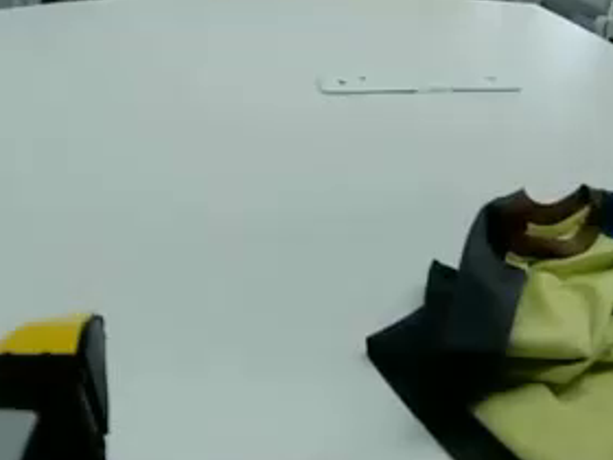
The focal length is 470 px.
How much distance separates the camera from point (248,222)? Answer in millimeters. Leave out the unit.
376

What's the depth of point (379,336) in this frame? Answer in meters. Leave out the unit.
0.278

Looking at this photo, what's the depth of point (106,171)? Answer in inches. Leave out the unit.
16.6

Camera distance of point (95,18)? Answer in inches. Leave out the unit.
33.2

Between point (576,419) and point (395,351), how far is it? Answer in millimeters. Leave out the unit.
121

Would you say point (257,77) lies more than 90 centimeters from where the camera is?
No

